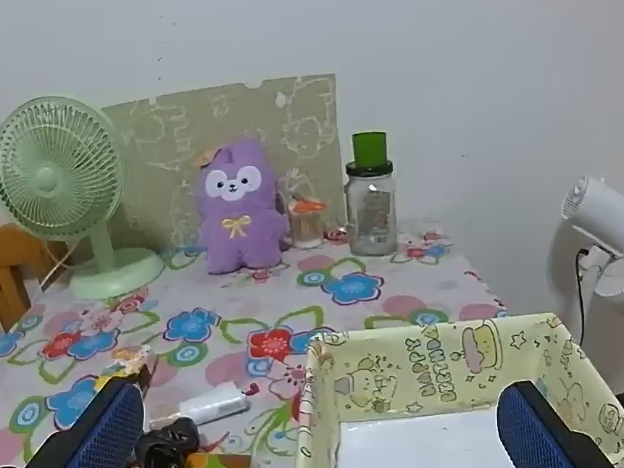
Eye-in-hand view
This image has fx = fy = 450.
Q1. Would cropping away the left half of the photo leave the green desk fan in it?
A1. no

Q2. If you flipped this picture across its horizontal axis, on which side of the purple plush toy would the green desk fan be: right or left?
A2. left

